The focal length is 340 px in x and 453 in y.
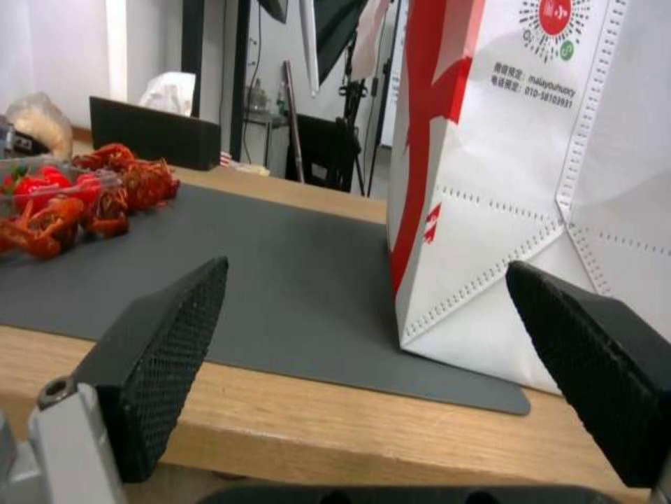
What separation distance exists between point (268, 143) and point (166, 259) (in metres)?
1.675

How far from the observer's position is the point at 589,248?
0.720 feet

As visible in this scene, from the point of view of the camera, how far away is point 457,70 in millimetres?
208

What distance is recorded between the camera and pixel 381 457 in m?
0.167

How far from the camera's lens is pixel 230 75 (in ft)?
4.205

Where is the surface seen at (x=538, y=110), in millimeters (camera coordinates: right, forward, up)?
(124, 208, 67)

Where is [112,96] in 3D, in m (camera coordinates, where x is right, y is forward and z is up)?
(-0.491, 0.743, 0.261)

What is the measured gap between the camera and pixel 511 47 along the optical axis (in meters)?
0.202

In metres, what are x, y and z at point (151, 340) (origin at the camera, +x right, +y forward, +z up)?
(-0.043, 0.079, -0.015)

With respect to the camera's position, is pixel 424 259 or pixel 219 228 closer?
pixel 424 259

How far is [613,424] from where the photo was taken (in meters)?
0.079

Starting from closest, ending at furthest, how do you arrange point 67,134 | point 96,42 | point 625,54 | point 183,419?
1. point 183,419
2. point 625,54
3. point 67,134
4. point 96,42

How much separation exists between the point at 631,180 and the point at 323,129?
2615mm

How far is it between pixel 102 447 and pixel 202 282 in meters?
0.044

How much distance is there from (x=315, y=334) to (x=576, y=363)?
0.180 metres

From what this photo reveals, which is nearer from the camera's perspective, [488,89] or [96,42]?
[488,89]

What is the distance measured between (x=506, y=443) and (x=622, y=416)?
125mm

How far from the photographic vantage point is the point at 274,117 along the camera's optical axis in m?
1.957

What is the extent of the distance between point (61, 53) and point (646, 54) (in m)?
0.945

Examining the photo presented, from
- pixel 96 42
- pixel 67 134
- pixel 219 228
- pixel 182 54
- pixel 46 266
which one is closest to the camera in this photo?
pixel 46 266

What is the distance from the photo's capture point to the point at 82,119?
2.462ft

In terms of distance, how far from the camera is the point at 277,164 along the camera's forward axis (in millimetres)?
2484

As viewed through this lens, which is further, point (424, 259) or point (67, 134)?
point (67, 134)
